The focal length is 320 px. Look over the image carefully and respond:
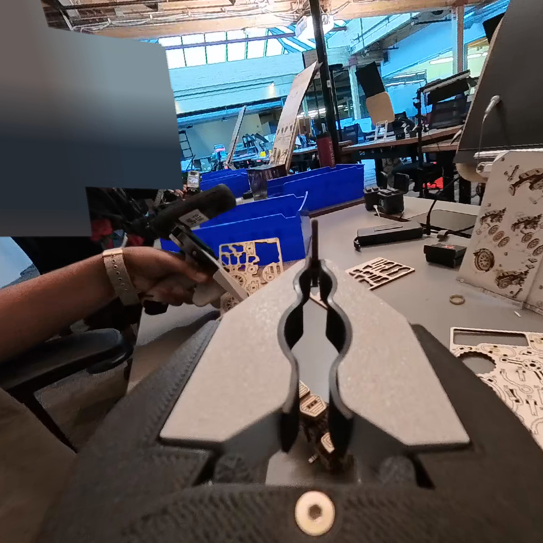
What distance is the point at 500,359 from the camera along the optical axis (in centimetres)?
26.5

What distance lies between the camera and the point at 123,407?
74 mm

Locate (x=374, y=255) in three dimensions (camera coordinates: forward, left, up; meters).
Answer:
(0.588, -0.198, 0.027)

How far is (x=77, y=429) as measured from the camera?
1.52 m

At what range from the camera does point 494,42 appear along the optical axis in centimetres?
42.2

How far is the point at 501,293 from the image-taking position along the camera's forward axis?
1.134 feet

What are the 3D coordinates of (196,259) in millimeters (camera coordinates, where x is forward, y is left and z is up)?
(441, 90, 12)

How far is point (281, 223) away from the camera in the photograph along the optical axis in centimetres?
61.5

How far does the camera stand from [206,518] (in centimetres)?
4.9

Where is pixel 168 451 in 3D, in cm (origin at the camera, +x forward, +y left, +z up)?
(6.4, 1.9, -3.5)

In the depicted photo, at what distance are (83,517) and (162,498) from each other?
1.2cm

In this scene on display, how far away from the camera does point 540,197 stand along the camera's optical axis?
1.013 ft

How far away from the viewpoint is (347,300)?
10.1 centimetres
